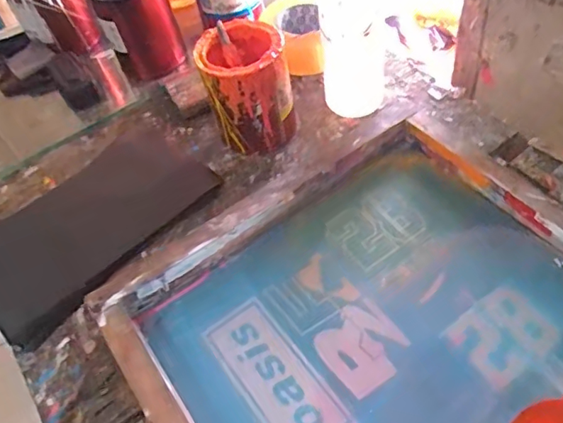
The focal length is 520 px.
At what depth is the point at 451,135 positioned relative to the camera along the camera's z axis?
640 mm

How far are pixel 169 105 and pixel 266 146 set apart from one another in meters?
0.183

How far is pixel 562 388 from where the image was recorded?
0.464 metres

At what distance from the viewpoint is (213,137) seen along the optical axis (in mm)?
745

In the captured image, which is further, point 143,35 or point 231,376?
point 143,35

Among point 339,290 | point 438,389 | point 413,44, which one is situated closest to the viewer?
point 438,389

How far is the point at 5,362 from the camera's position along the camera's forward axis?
1.227 m

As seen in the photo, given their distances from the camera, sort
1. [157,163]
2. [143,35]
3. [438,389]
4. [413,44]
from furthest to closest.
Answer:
[413,44] → [143,35] → [157,163] → [438,389]

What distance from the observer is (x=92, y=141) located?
77.2cm

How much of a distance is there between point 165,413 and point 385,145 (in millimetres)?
399

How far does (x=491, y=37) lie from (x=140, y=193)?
0.530m

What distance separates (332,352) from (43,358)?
11.96 inches

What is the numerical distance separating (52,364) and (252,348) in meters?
0.212

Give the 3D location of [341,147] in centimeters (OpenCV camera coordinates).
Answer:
(7.5, -7.9, 63.8)

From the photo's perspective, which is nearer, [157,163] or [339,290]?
[339,290]

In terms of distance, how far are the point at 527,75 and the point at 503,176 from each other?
0.654 ft

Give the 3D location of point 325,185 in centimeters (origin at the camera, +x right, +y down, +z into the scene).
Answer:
(5.4, -3.2, 63.3)

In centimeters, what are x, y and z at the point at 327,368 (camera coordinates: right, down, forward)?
(4.5, 15.2, 50.6)

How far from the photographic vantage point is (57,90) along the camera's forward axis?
0.865 m

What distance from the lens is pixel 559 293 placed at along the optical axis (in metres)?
0.519

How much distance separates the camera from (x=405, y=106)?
0.667m

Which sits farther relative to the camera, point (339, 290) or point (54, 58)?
point (54, 58)

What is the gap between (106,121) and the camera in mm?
783
